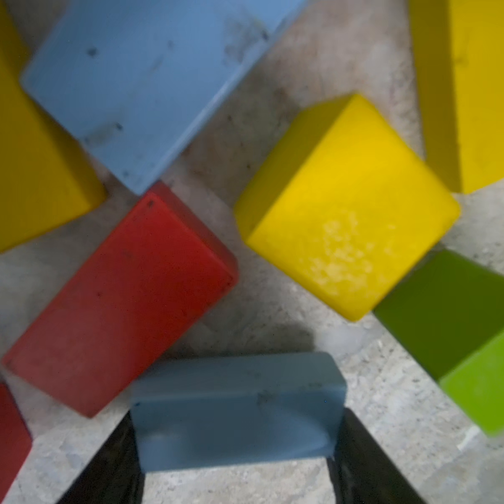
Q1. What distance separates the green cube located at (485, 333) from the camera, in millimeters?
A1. Its depth is about 68 millimeters.

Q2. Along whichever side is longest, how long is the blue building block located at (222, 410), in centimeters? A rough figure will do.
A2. It's about 6 centimeters long.

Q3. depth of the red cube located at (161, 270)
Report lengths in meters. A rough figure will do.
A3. About 0.07 meters from the camera.

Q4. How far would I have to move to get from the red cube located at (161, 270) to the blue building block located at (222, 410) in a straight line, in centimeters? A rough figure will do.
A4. Roughly 4 centimeters in a straight line.

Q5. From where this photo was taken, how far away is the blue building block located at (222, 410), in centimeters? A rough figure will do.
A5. It's roughly 8 centimeters from the lens.

